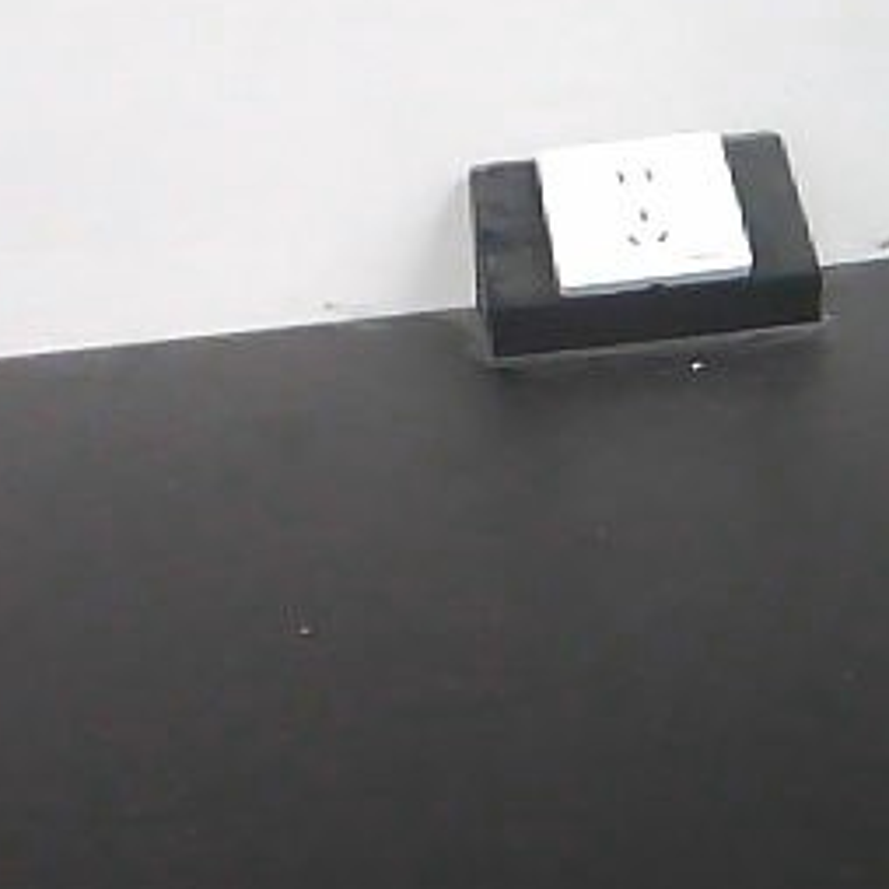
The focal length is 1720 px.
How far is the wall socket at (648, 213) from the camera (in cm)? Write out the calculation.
Actual span ≈ 8.7 cm
Edges: (547, 225), (738, 203)
Apparent span = √((738 − 547)² + (225 − 203)²) = 192 px
Distance from the camera = focal length × actual span ÷ apparent span = 1720 × 8.7 ÷ 192 = 77.9 cm
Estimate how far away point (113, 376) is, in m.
0.817
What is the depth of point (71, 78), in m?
0.807
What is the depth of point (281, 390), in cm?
77.3
